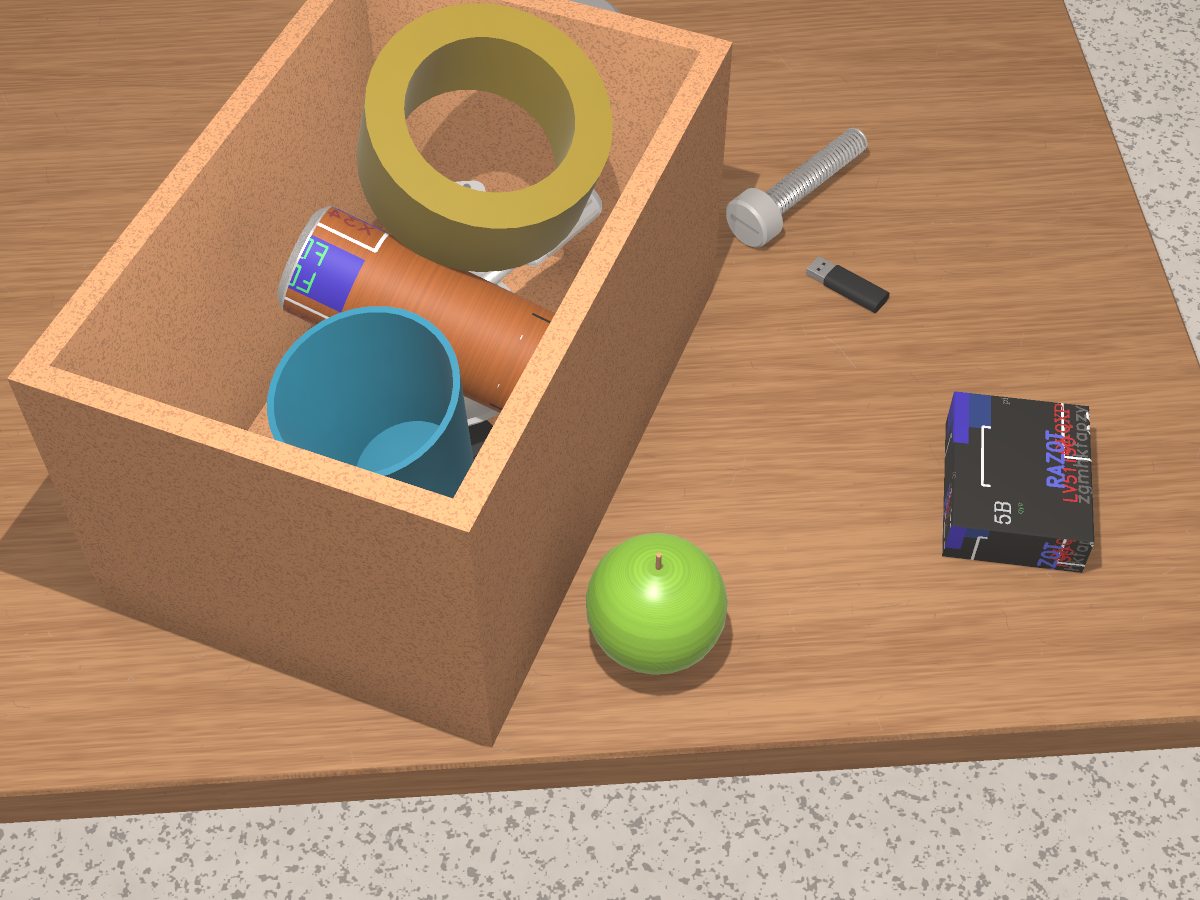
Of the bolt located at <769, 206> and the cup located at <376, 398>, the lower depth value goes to the cup.
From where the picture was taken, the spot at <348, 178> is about 88.8 centimeters away.
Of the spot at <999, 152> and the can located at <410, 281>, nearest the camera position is the can located at <410, 281>.
